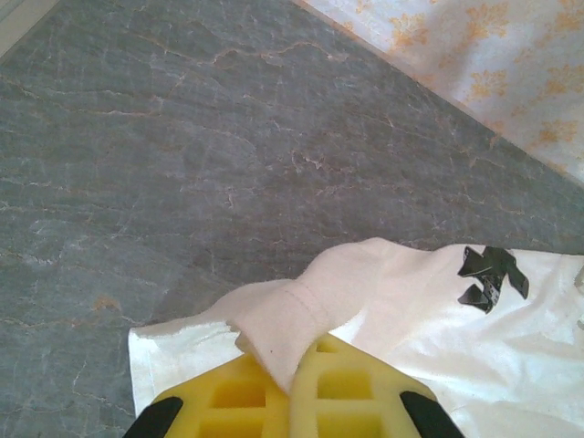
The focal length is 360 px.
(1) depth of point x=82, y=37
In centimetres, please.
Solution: 34.3
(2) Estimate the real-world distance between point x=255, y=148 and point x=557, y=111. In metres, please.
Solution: 0.458
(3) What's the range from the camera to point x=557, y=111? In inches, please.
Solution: 20.4
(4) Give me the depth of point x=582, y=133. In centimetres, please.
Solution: 53.7
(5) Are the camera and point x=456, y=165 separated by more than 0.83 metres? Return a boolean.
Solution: false
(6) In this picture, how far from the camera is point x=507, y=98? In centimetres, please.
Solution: 52.3
